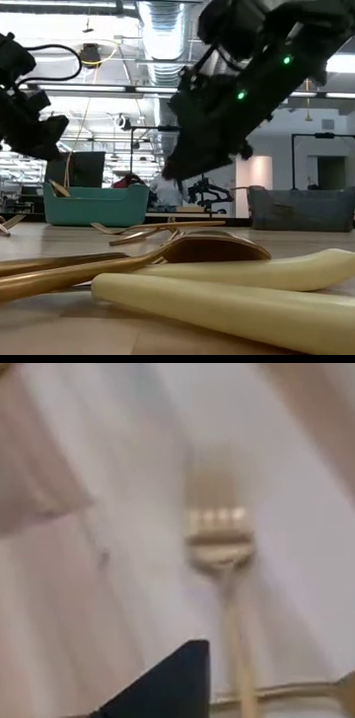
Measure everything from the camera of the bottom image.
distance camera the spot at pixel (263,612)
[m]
0.196 meters

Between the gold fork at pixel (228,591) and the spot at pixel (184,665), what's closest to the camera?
The spot at pixel (184,665)

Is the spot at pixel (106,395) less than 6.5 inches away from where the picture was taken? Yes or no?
No

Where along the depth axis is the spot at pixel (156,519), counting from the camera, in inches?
8.7 inches

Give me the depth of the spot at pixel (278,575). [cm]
20.3 centimeters

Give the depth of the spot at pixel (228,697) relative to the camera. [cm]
18.0 centimeters

